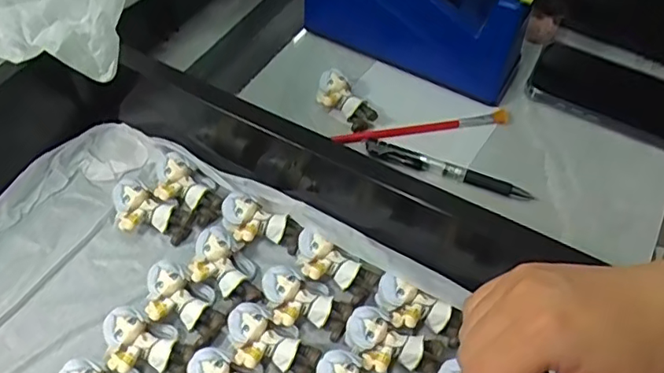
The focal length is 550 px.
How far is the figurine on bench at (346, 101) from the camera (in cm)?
48.4
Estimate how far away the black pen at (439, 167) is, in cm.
45.4
